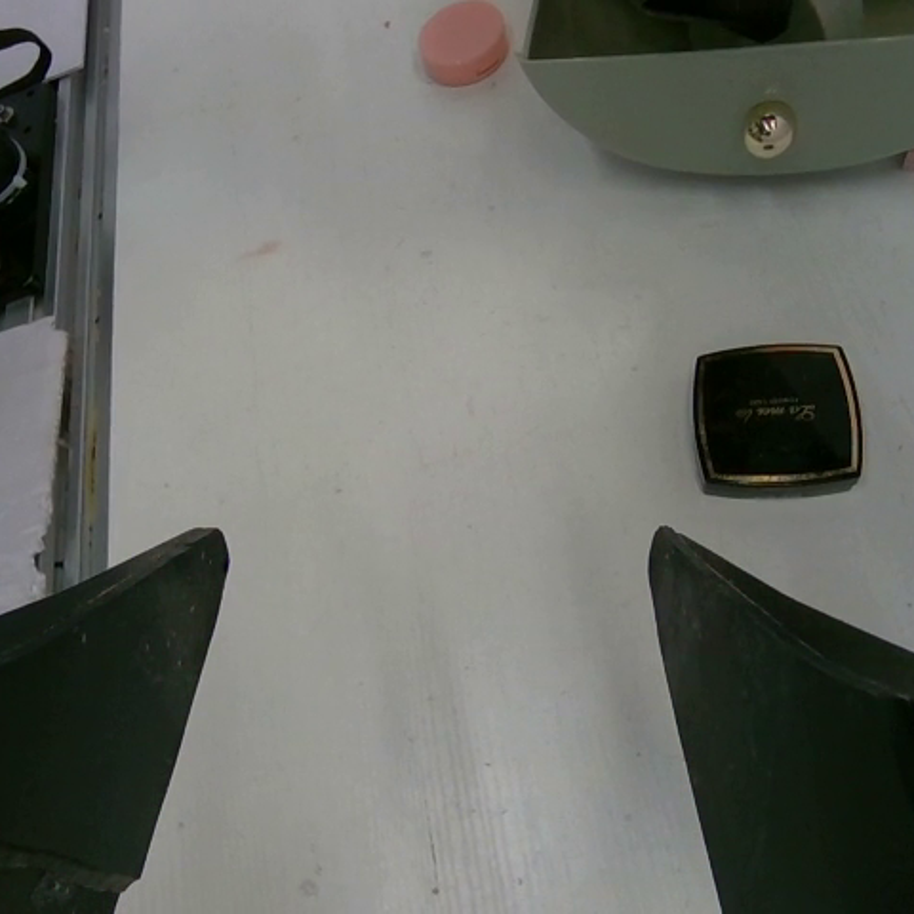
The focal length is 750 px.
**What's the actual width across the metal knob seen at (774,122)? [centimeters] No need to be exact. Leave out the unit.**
2

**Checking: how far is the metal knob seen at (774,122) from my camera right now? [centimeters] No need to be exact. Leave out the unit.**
32

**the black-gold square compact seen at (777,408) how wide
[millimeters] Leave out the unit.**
66

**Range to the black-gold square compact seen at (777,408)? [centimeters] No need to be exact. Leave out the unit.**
32

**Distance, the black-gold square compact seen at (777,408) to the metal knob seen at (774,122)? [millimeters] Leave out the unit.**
125

